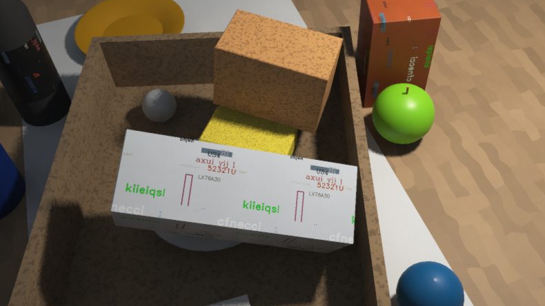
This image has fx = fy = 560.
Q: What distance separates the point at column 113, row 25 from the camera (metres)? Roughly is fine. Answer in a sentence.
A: The depth of the point at column 113, row 25 is 0.78 metres.
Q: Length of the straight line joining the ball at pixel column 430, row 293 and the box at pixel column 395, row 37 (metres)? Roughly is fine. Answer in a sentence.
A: The straight-line distance between the ball at pixel column 430, row 293 and the box at pixel column 395, row 37 is 0.27 metres.
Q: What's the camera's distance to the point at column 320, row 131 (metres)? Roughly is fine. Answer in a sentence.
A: From where the picture was taken, the point at column 320, row 131 is about 0.63 metres away.
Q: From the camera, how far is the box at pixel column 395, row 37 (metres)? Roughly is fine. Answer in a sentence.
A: The z-distance from the camera to the box at pixel column 395, row 37 is 0.58 metres.
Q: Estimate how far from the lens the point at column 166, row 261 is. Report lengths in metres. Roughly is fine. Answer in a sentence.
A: In camera coordinates, the point at column 166, row 261 has a depth of 0.54 metres.
